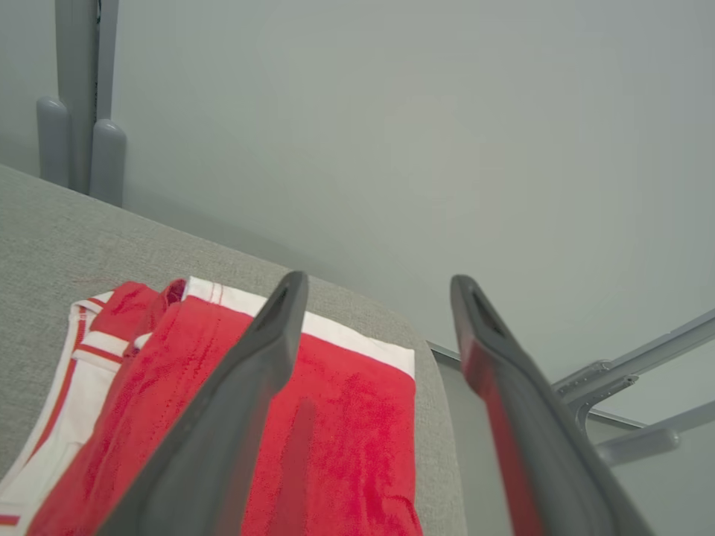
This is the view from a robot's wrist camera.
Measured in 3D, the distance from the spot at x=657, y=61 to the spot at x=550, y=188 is 187 mm.
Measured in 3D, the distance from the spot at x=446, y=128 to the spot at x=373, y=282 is 306 mm.
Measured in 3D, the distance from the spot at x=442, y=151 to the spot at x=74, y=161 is 502 mm.
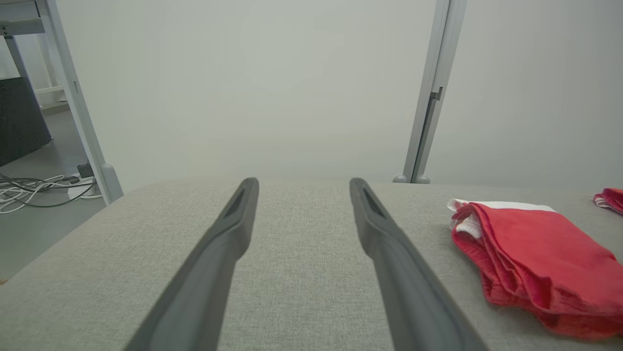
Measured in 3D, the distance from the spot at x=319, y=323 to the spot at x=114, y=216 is 348 mm.
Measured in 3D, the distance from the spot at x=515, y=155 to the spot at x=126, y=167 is 1239 mm.
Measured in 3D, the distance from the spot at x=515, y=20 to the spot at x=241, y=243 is 785 mm.
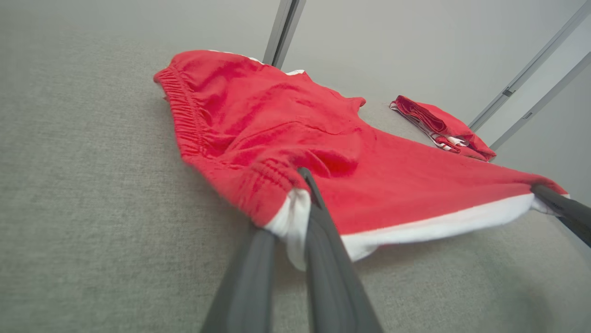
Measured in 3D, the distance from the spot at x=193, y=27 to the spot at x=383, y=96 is 688 mm.
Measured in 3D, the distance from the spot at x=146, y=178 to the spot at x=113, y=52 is 196 mm.
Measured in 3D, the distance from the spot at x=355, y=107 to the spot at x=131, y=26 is 565 mm.
